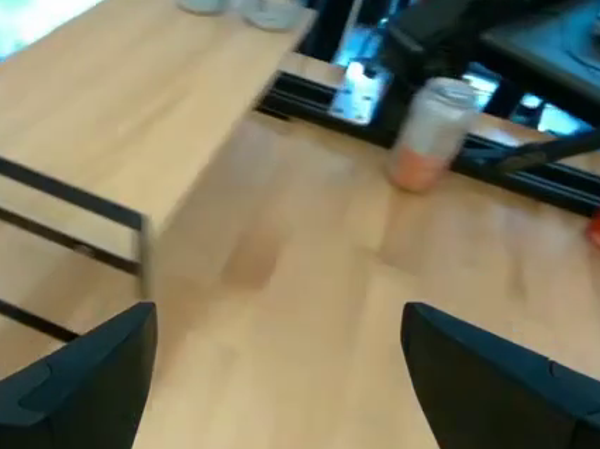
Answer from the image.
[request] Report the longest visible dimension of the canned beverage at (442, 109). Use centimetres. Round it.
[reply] around 13 cm
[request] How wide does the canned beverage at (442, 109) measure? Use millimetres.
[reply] around 64 mm
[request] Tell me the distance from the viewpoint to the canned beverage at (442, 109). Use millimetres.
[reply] around 476 mm
